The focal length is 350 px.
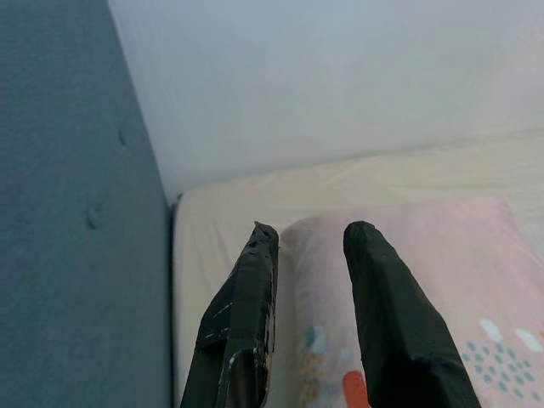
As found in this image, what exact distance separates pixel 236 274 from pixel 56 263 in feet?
0.767

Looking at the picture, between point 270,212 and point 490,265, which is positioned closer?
point 490,265

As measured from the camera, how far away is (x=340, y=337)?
37.6 centimetres

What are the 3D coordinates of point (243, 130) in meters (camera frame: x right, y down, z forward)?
(-0.071, -0.173, 0.813)

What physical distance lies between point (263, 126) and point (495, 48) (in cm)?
61.2

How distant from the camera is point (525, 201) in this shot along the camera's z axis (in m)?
0.781

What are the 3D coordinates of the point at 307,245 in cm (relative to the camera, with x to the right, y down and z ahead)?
(5.1, 6.3, 53.8)

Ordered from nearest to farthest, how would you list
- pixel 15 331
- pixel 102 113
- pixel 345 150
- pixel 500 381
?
1. pixel 15 331
2. pixel 500 381
3. pixel 102 113
4. pixel 345 150

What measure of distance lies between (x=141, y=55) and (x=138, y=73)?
0.115 feet

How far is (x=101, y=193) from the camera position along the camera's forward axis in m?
0.375

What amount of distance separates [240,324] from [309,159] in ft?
2.784

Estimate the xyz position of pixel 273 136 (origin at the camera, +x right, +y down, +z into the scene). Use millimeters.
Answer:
(-2, -164, 838)

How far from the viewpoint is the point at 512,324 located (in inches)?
14.27

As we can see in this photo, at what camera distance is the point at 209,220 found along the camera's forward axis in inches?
29.67

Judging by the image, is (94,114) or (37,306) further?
(94,114)

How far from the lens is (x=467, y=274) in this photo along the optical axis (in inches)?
16.19

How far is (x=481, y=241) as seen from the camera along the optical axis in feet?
1.495

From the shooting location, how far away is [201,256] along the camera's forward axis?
2.214 ft

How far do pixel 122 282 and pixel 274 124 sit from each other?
544 millimetres

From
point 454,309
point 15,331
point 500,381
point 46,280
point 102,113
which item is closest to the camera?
point 15,331

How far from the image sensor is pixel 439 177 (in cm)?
84.6

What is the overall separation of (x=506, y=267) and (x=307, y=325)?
9.91 inches

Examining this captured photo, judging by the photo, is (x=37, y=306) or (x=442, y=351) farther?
(x=37, y=306)
